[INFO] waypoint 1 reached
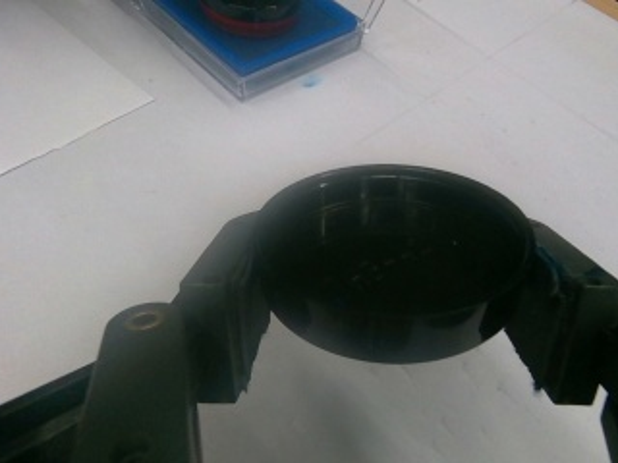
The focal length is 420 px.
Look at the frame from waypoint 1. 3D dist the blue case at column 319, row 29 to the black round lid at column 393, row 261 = 16.8 cm
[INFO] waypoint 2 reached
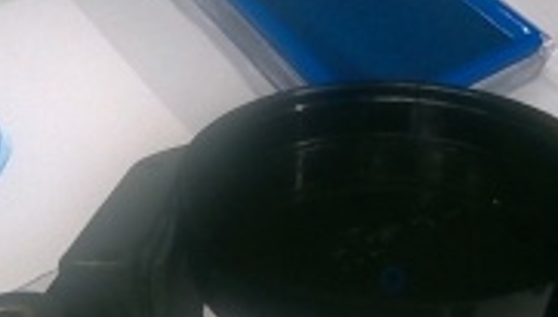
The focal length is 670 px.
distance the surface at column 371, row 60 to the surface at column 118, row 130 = 8.1 cm
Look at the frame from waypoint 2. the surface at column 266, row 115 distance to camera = 11.9 cm
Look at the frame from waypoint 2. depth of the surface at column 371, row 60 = 21.3 cm
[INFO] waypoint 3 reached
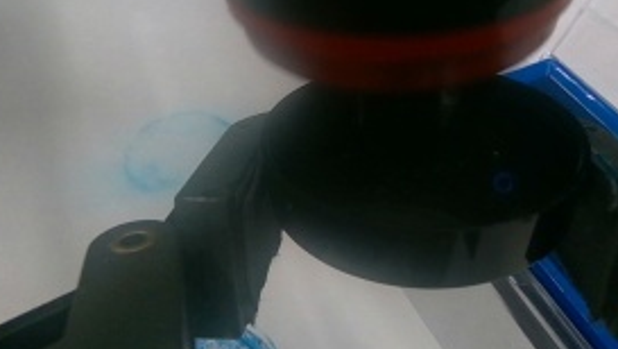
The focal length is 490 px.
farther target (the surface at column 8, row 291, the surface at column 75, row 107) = the surface at column 75, row 107
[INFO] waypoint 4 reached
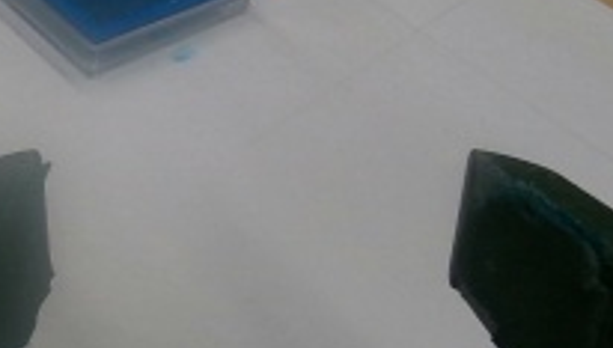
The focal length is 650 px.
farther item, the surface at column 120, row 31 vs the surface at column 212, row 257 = the surface at column 120, row 31
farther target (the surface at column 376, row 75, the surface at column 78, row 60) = the surface at column 376, row 75
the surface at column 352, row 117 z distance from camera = 25.4 cm
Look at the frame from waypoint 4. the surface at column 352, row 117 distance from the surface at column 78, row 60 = 10.5 cm
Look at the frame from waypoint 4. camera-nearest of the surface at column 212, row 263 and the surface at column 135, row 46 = the surface at column 212, row 263
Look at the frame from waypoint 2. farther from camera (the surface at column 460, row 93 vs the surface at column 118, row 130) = the surface at column 118, row 130
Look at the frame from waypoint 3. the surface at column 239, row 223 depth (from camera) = 7.7 cm
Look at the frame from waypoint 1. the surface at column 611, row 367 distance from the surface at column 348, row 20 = 21.9 cm
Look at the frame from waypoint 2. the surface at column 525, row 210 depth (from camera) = 10.8 cm
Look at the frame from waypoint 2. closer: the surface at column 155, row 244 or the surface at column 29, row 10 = the surface at column 155, row 244
